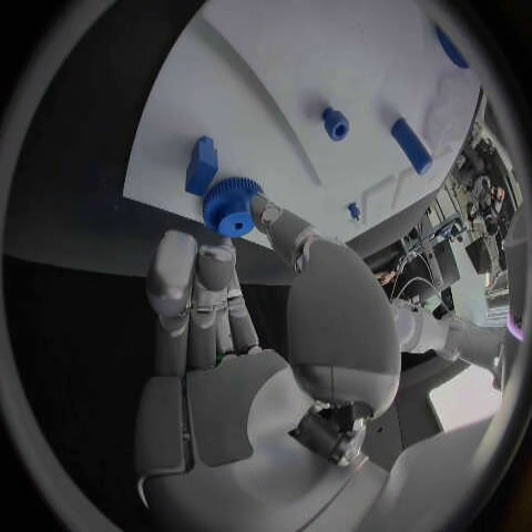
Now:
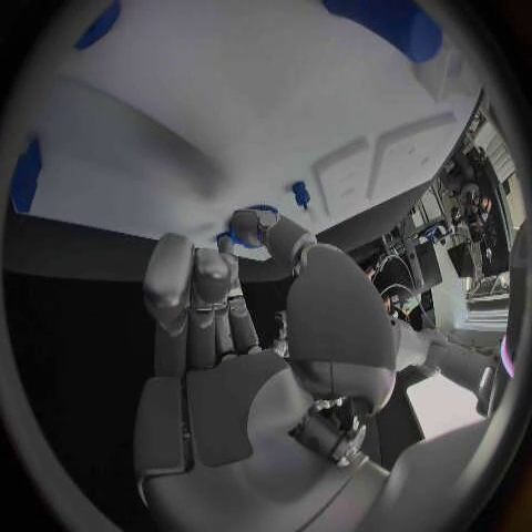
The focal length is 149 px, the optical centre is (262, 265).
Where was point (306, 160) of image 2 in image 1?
[360, 190]
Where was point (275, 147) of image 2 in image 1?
[348, 185]
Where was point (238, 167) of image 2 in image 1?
[326, 195]
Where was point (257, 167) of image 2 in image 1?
[335, 195]
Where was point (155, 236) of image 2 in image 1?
[251, 238]
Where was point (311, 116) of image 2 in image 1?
[369, 170]
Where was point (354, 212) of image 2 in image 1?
[381, 219]
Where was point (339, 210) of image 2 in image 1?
[372, 219]
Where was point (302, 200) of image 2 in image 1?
[355, 214]
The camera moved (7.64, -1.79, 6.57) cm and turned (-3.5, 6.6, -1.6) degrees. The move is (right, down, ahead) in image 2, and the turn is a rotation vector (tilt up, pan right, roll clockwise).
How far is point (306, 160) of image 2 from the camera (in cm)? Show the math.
Match in image 1: (360, 190)
Lens distortion: too large to triangulate
Depth ≈ 10.6 cm
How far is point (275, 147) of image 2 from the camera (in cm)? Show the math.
Match in image 1: (348, 185)
Lens distortion: too large to triangulate
Depth ≈ 9.0 cm
